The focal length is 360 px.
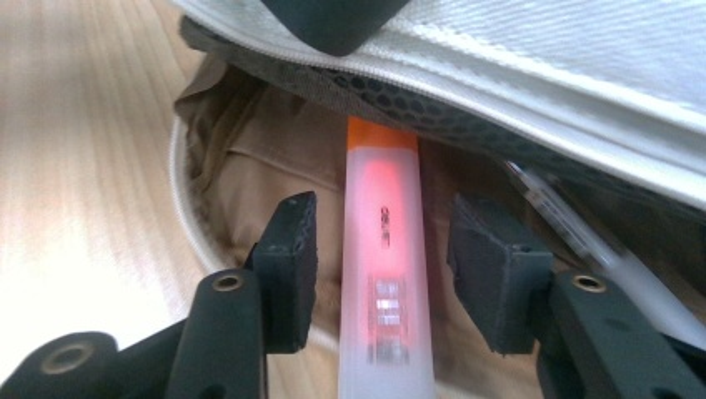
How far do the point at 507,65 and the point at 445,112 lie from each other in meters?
0.016

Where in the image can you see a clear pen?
[575, 233]

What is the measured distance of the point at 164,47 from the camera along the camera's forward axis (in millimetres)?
179

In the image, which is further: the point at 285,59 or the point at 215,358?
the point at 285,59

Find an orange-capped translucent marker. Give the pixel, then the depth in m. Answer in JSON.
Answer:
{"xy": [383, 192], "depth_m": 0.113}

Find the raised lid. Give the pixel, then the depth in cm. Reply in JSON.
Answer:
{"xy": [541, 67], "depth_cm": 6.3}

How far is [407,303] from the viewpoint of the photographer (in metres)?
0.086

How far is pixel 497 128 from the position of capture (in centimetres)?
7.5

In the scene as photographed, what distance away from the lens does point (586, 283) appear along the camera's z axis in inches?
2.63

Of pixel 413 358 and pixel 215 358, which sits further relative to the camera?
pixel 413 358

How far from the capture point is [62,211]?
0.143 m

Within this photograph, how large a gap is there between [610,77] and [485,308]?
5.0 cm

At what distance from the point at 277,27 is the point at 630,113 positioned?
0.223ft

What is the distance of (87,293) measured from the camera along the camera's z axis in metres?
0.129

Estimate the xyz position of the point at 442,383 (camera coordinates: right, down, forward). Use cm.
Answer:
(2.8, 5.8, 11.2)

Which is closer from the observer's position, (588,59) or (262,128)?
(588,59)

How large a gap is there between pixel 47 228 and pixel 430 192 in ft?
0.487

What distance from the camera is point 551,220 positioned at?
0.118 m

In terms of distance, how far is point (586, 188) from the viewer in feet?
0.413

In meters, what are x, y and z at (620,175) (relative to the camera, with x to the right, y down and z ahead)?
(0.049, -0.004, 0.066)
